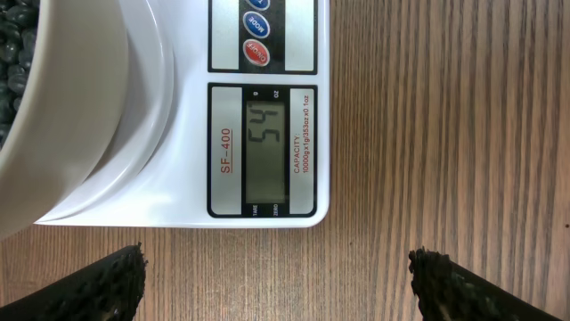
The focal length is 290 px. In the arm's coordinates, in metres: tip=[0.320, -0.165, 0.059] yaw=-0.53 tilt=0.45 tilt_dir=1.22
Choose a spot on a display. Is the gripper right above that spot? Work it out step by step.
Display: pixel (264, 111)
Going straight down, the gripper lands at: (293, 225)
Offset right in the picture ≈ -0.016 m
Offset up in the picture ≈ 0.058 m
Picture right, in the arm's axes = (cos(yaw), sin(yaw)) = (cos(-0.53), sin(-0.53)) = (0.863, -0.506)
Picture up, in the arm's axes = (-sin(yaw), cos(yaw)) = (0.506, 0.863)
Move = offset right · picture right + offset up · picture up = -0.016 · (0.863, -0.506) + 0.058 · (0.506, 0.863) = (0.016, 0.058) m
Target = tip + move = (0.320, -0.165) + (0.016, 0.058) = (0.336, -0.107) m
Length of the move = √(0.016² + 0.058²) = 0.060 m
Lined up (within 0.02 m)? 0.060 ≥ 0.02, so no
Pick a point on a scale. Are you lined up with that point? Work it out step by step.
Scale: pixel (215, 161)
Going straight down, the gripper lands at: (293, 225)
Offset right in the picture ≈ -0.039 m
Offset up in the picture ≈ 0.033 m
Picture right, in the arm's axes = (cos(yaw), sin(yaw)) = (cos(-0.53), sin(-0.53)) = (0.863, -0.506)
Picture up, in the arm's axes = (-sin(yaw), cos(yaw)) = (0.506, 0.863)
Move = offset right · picture right + offset up · picture up = -0.039 · (0.863, -0.506) + 0.033 · (0.506, 0.863) = (-0.017, 0.048) m
Target = tip + move = (0.320, -0.165) + (-0.017, 0.048) = (0.303, -0.117) m
Length of the move = √((-0.017)² + 0.048²) = 0.051 m
Lined up (within 0.02 m)? 0.051 ≥ 0.02, so no
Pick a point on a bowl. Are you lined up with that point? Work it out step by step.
Bowl: pixel (64, 126)
Going straight down, the gripper lands at: (293, 225)
Offset right in the picture ≈ -0.059 m
Offset up in the picture ≈ 0.043 m
Picture right, in the arm's axes = (cos(yaw), sin(yaw)) = (cos(-0.53), sin(-0.53)) = (0.863, -0.506)
Picture up, in the arm's axes = (-sin(yaw), cos(yaw)) = (0.506, 0.863)
Move = offset right · picture right + offset up · picture up = -0.059 · (0.863, -0.506) + 0.043 · (0.506, 0.863) = (-0.029, 0.067) m
Target = tip + move = (0.320, -0.165) + (-0.029, 0.067) = (0.291, -0.098) m
Length of the move = √((-0.029)² + 0.067²) = 0.073 m
Lined up (within 0.02 m)? 0.073 ≥ 0.02, so no
